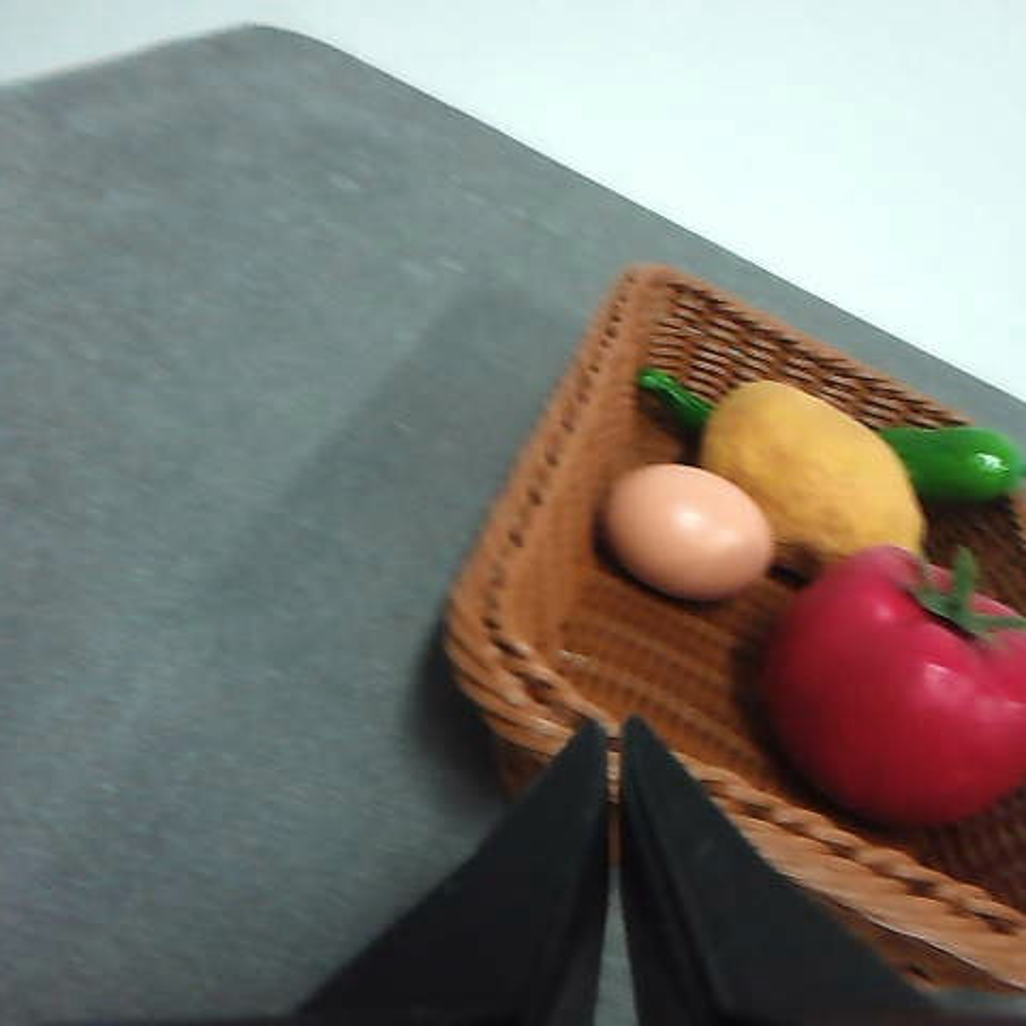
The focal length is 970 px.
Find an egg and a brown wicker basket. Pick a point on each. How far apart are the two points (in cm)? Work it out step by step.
Egg: at (689, 531), depth ≈ 31.1 cm
Brown wicker basket: at (554, 620), depth ≈ 29.0 cm
Difference across the image ≈ 5.0 cm
Depth difference = 31.1 − 29.0 = 2.1 cm
Straight-line distance = √(difference across the image² + depth difference²) = √(5.0² + 2.1²) = 5.4 cm
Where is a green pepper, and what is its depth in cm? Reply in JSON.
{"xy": [958, 460], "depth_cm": 39.7}
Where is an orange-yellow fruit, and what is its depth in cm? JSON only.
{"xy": [813, 464], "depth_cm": 34.4}
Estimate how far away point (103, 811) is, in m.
0.207
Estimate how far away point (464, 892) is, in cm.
8.2
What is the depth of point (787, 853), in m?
0.202
